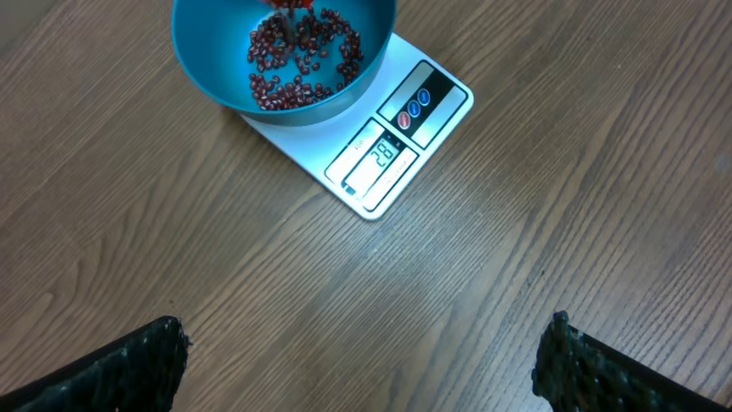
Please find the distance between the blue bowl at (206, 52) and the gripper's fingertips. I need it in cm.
29cm

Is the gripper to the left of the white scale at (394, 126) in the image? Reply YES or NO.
YES

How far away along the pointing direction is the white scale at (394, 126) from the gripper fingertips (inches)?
10in

